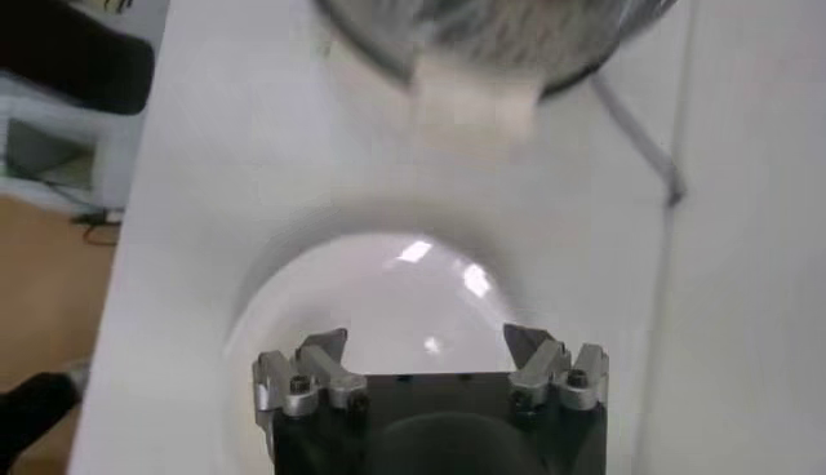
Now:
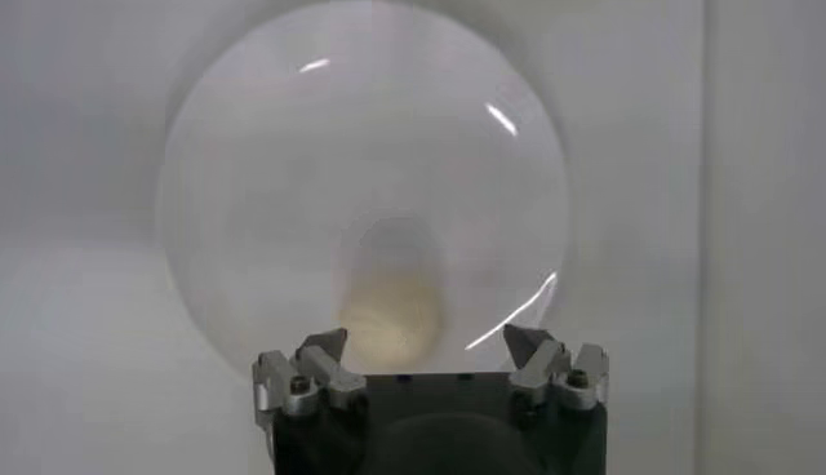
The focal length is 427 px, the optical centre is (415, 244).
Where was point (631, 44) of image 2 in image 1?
[602, 269]
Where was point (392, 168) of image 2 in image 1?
[398, 351]
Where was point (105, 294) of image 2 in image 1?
[169, 422]
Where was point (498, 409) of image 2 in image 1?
on the gripper
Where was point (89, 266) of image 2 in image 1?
[162, 399]
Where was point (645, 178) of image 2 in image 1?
hidden
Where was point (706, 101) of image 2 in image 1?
[659, 319]
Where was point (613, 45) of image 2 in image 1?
[587, 269]
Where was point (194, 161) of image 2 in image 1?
[252, 337]
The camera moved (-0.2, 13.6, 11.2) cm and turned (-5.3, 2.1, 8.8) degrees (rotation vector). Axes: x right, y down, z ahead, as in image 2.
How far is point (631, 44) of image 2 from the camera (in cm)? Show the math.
Match in image 1: (602, 269)
Lens distortion: small
With the camera's turn undone = (602, 269) rotated by (5.3, -2.1, -8.8) degrees = (583, 202)
Shift in y = 202 − 44 = 158 px
Pixels from centre = 202 − 244 = -42 px
Depth = (focal length × move down − pixels from centre × move ahead) / shift = (427 × 13.6 − (-42) × 11.2) / 158 = (5807.2 − (-470.4)) / 158 = 6277.6 / 158 = 39.7 cm
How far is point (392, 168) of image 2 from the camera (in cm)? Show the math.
Match in image 1: (398, 351)
Lens distortion: small
With the camera's turn undone = (398, 351) rotated by (5.3, -2.1, -8.8) degrees = (396, 313)
Shift in y = 313 − 168 = 145 px
Pixels from centre = 313 − 244 = 69 px
Depth = (focal length × move down − pixels from centre × move ahead) / shift = (427 × 13.6 − 69 × 11.2) / 145 = (5807.2 − 772.8) / 145 = 5034.4 / 145 = 34.7 cm
